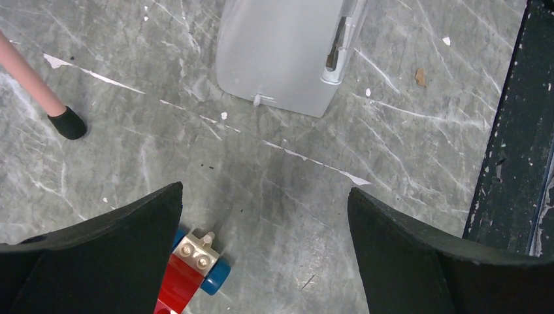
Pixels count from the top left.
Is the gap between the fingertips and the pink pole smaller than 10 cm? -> No.
